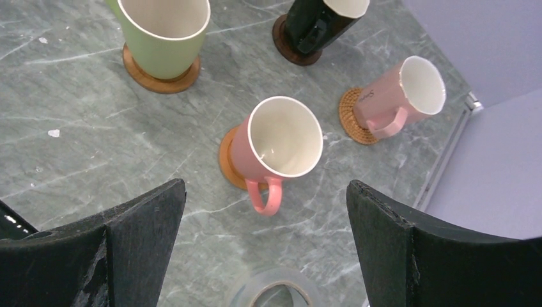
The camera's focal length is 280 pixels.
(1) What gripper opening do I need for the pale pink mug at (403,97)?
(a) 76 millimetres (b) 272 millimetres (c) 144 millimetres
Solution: (a)
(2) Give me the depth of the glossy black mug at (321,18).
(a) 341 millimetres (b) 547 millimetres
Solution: (a)
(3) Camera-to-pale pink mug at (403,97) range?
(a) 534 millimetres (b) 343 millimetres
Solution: (b)
